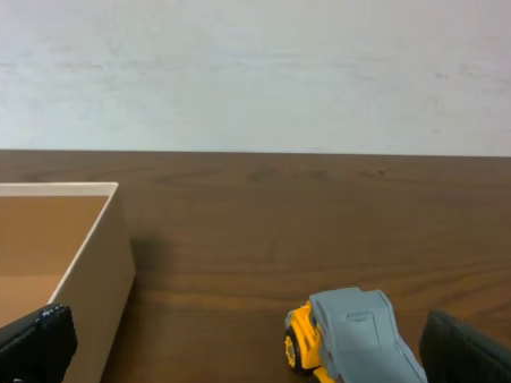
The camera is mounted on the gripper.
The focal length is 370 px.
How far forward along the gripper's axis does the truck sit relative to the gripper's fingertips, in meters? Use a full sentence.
Projected onto the approach axis, the distance from the fingertips to the truck comes to 0.084 meters.
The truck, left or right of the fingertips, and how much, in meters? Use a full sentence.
Laterally, the truck lies away from the gripper tips by 0.060 meters to the right.
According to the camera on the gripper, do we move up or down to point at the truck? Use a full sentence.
Per the wrist feed, pointing the jaws at the truck needs a move down.
